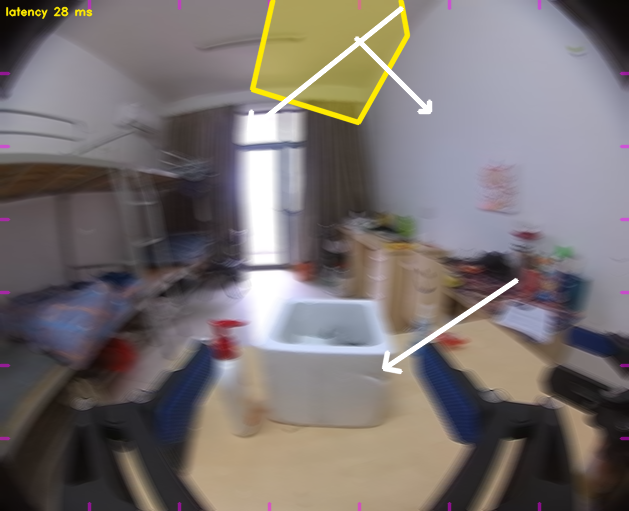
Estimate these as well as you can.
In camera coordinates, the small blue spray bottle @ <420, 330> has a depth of 50.4 cm.
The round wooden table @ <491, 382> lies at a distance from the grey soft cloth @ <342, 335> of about 35.6 cm.
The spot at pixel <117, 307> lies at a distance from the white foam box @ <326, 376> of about 156.3 cm.
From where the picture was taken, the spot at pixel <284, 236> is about 379.9 cm away.
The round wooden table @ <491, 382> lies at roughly 38.4 cm from the camera.
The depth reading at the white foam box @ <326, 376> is 30.3 cm.
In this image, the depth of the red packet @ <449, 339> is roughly 53.2 cm.
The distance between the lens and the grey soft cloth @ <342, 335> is 43.0 cm.
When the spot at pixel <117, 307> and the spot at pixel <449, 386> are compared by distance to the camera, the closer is the spot at pixel <449, 386>.
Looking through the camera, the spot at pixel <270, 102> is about 308.5 cm away.
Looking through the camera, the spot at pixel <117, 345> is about 123.8 cm away.
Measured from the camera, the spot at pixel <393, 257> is 171.6 cm away.
